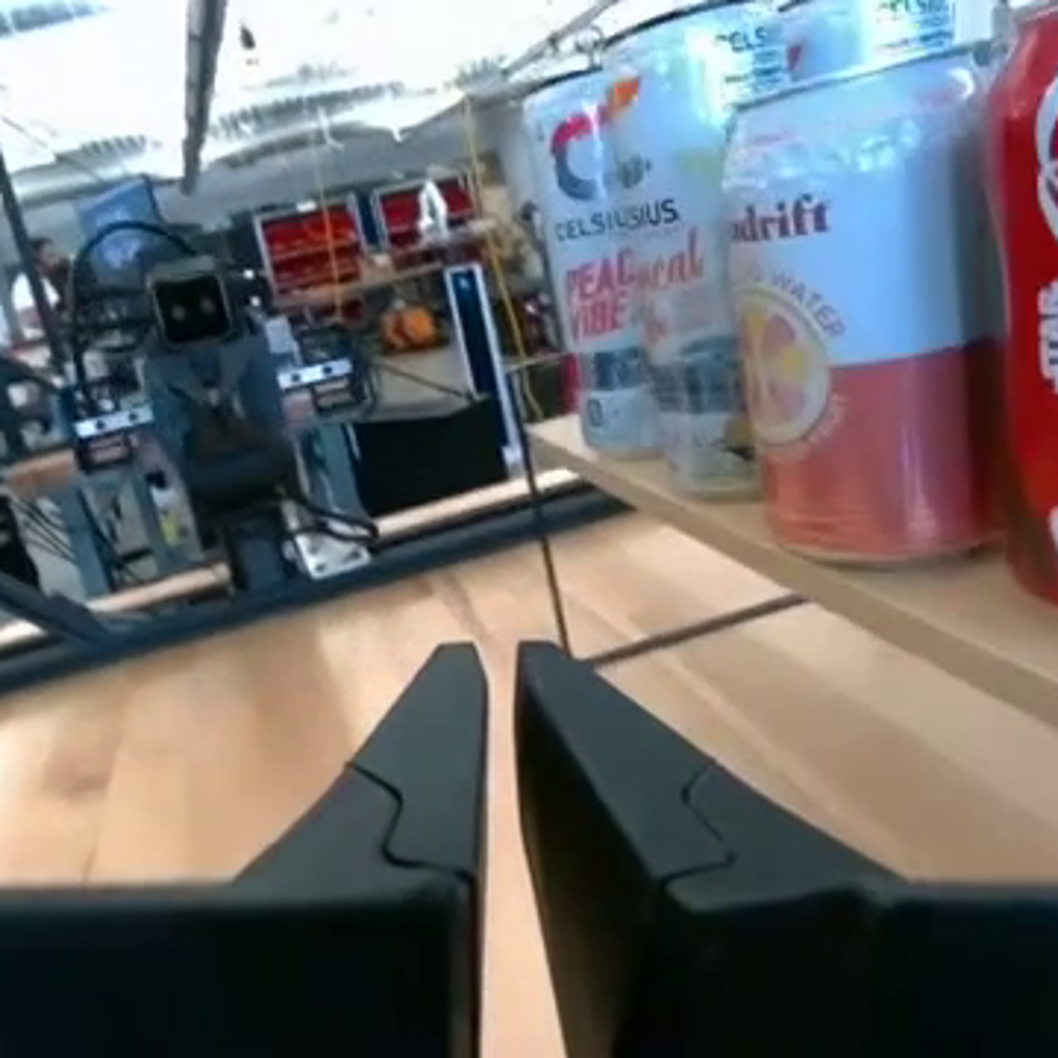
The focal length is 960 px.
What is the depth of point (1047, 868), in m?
0.330
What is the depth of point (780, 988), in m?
0.048
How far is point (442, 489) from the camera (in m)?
2.509
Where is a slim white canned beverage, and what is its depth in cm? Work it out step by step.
Pixel: (562, 113)
Opposite edges: (563, 80), (628, 456)
Span in pixels = sqrt((628 - 563)**2 + (456 - 80)**2) = 382 px
Physical span ~ 15.2 cm
Depth = focal length * physical span / span in pixels = 960 * 15.2 / 382 = 38.2 cm
